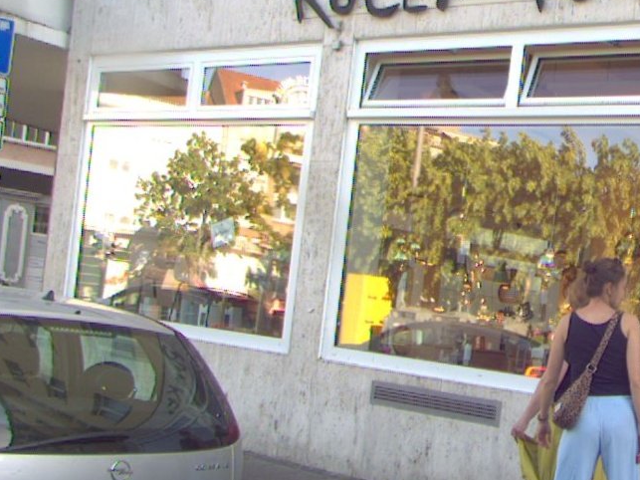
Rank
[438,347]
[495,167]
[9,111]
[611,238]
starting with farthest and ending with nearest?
[495,167] → [611,238] → [438,347] → [9,111]

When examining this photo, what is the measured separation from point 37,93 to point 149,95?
10.6 ft

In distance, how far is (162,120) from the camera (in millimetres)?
10135

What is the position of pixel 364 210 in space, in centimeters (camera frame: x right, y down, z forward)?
(40, -24, 865)

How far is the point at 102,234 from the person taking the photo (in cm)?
1078

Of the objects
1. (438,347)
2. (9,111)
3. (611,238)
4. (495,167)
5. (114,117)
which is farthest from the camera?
(495,167)

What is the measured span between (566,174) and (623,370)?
12.2 meters

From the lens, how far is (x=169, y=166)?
467 inches

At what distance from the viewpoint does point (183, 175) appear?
12.0 m

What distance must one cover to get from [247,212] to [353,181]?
781 cm

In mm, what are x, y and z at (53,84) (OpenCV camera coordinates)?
(-3133, -1786, 13415)

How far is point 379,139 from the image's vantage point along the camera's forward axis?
8.73 meters

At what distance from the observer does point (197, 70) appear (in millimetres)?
9992

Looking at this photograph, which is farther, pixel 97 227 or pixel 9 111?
pixel 97 227

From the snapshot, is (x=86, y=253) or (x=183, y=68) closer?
(x=183, y=68)

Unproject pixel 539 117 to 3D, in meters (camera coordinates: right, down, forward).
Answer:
(1.61, -0.88, 7.18)

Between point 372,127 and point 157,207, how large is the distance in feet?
13.1

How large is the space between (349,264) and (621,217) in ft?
16.4

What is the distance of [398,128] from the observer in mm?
8410

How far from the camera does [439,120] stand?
7.87 m

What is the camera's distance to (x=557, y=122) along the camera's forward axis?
7.11 meters

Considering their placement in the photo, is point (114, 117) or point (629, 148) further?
point (629, 148)

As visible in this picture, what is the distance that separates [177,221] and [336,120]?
12.6 ft
